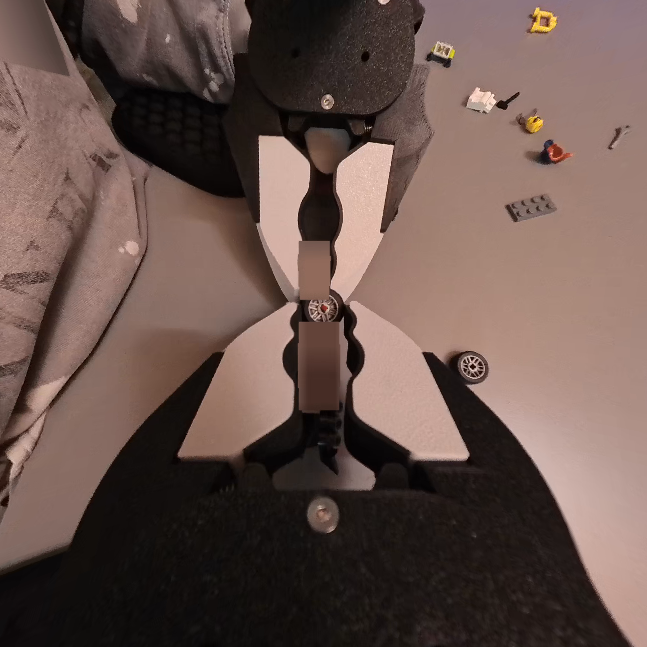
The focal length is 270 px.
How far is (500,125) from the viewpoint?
0.241 meters

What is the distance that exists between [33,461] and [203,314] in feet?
0.455

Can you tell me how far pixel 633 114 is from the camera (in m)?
0.237

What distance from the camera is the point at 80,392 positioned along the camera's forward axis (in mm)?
186

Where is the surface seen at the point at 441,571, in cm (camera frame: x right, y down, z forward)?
(1.9, 3.9, 4.3)

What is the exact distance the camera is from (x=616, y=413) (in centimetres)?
16.7

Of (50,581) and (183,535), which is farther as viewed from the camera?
(50,581)

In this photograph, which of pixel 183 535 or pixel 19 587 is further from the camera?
pixel 19 587

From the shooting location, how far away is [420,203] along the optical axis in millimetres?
220

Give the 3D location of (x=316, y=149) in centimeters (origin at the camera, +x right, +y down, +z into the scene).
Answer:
(-0.4, -9.8, 15.3)

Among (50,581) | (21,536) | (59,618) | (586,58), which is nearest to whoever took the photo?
(59,618)

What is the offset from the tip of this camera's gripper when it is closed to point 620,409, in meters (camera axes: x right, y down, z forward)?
(0.183, 0.061, 0.023)

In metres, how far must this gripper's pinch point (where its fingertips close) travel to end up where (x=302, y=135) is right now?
0.095

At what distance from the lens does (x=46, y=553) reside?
0.158 meters

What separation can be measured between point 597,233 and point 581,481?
176 mm

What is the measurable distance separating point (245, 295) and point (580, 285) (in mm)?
241

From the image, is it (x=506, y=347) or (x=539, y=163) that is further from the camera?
(x=539, y=163)

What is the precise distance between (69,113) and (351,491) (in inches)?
10.20

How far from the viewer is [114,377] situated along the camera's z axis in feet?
0.618

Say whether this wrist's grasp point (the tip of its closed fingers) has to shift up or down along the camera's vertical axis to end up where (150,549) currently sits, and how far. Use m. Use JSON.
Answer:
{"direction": "down", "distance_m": 0.046}

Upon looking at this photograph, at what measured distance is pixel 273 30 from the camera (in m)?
0.117

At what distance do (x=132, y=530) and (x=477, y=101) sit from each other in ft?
1.147

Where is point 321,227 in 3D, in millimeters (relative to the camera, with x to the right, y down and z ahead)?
(-1, -77, 218)

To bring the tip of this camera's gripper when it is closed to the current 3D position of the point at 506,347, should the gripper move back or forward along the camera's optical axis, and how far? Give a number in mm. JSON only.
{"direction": "forward", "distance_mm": 38}

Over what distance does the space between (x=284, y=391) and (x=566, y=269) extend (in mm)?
229

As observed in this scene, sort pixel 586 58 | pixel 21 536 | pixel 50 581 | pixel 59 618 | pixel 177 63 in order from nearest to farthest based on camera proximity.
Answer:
pixel 59 618 < pixel 50 581 < pixel 21 536 < pixel 177 63 < pixel 586 58

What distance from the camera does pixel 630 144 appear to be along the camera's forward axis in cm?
22.8
